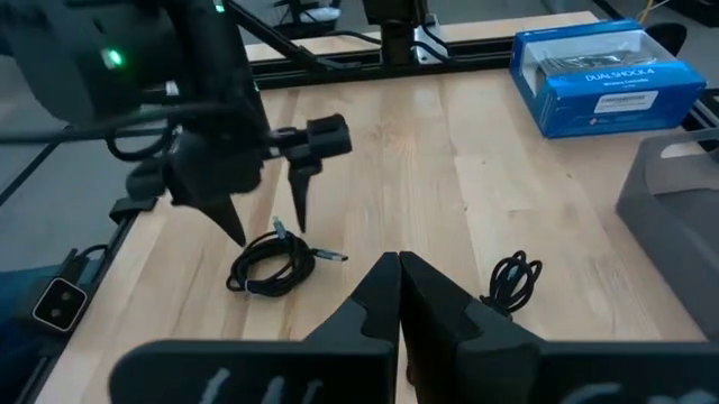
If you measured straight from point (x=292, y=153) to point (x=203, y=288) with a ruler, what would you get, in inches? Just about 7.7 inches.
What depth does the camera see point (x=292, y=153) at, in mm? Its depth is about 295 millimetres.
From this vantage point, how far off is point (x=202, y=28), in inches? I'd estimate 9.3 inches.
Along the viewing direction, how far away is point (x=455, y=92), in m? Somewhere near 0.577 metres.
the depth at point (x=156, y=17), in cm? I'd say 20.9 centimetres.
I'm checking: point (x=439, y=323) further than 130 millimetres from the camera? No
